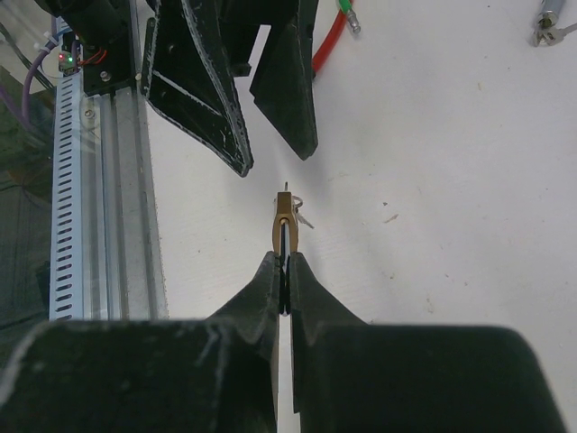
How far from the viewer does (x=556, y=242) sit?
1.001ft

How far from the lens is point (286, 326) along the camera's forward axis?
0.095 m

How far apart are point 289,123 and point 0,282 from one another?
20.90 inches

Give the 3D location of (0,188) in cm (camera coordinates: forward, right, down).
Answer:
(60.4, -50.4, -5.4)

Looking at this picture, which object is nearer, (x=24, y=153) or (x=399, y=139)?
(x=399, y=139)

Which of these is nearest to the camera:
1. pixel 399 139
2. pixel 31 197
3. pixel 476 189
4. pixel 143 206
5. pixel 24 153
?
pixel 476 189

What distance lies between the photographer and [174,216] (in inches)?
14.75

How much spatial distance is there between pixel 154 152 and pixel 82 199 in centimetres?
10.0

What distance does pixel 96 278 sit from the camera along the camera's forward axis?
366 mm

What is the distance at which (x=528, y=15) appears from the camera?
398mm

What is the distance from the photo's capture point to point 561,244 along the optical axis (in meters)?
0.304

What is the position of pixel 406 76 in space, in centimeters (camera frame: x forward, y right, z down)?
(39.4, 13.1, -16.1)

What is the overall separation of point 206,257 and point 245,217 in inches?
2.22

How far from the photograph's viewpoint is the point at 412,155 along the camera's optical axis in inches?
14.05

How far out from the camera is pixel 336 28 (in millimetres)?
425

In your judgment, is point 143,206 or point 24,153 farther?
point 24,153

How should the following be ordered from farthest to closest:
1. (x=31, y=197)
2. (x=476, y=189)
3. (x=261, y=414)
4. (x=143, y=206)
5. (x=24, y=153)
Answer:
(x=24, y=153)
(x=31, y=197)
(x=143, y=206)
(x=476, y=189)
(x=261, y=414)

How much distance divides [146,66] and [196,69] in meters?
0.029

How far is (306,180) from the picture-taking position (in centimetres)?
36.5

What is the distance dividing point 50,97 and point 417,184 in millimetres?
501

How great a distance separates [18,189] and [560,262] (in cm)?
76.5

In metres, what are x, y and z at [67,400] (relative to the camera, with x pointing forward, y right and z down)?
(0.030, -0.019, 0.016)

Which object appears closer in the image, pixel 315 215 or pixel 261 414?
pixel 261 414
